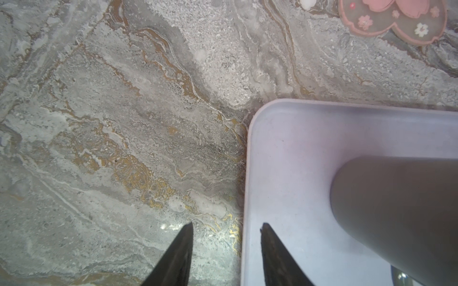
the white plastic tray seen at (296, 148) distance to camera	15.8 cm.
